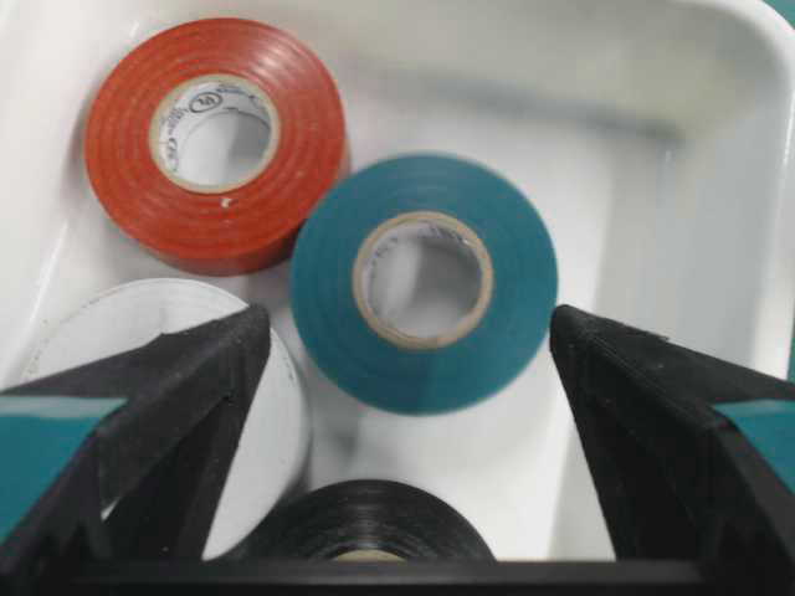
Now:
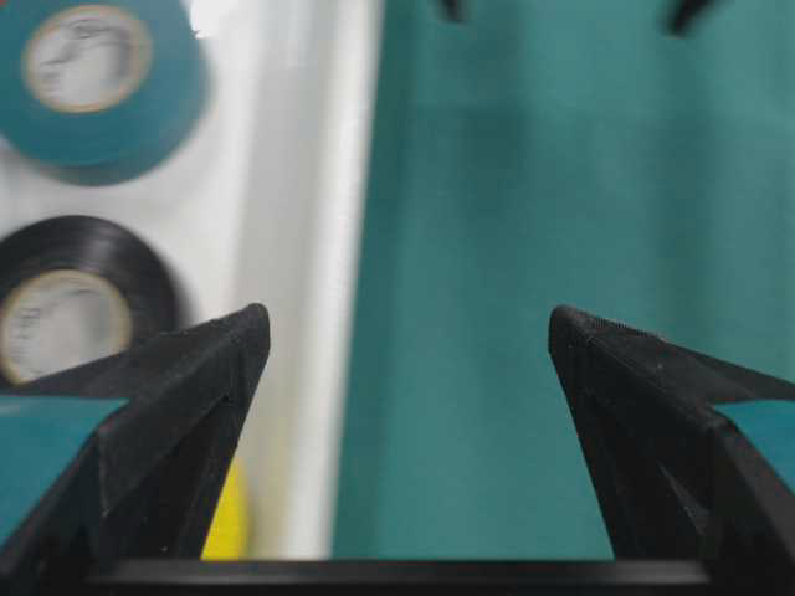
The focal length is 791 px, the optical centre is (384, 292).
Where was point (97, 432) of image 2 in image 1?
on the gripper
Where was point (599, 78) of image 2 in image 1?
out of view
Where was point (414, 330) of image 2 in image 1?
out of view
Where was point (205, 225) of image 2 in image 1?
[533, 495]
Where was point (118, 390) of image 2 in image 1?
on the gripper
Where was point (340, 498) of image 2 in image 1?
out of view
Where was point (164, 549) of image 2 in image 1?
on the gripper
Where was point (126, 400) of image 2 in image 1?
on the gripper
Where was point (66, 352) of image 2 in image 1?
out of view
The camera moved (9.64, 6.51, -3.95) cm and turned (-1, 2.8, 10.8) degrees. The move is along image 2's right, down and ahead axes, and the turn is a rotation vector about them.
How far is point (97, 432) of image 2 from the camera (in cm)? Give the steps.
Match in image 1: it moves with the camera, so can't triangulate
Estimated depth ≈ 9.6 cm
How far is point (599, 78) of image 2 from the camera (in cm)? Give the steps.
Match in image 1: out of view, so can't triangulate
Estimated depth ≈ 26.5 cm
